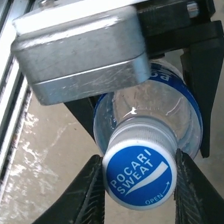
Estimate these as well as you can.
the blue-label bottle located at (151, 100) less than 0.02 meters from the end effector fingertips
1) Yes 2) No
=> 2)
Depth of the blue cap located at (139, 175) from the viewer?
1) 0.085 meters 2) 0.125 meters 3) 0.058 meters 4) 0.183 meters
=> 1)
